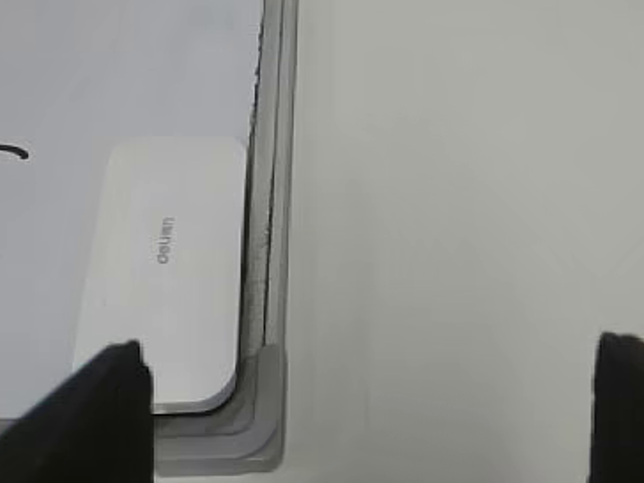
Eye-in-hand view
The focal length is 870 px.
> between point (347, 204) and the eraser at (165, 268) which is further from camera
Of point (347, 204) and the eraser at (165, 268), the one farther from the camera is point (347, 204).
> between point (561, 384) and point (2, 73) which is further from camera
Of point (561, 384) and point (2, 73), the one farther from the camera is point (2, 73).
> between point (485, 416) and point (225, 99) which is further from camera
Of point (485, 416) and point (225, 99), the one farther from the camera is point (225, 99).
> what's the real distance the eraser at (165, 268) to point (561, 384)
In millimetres, please. A rough figure will do.
Straight-line distance, the eraser at (165, 268) to point (561, 384): 174 mm.
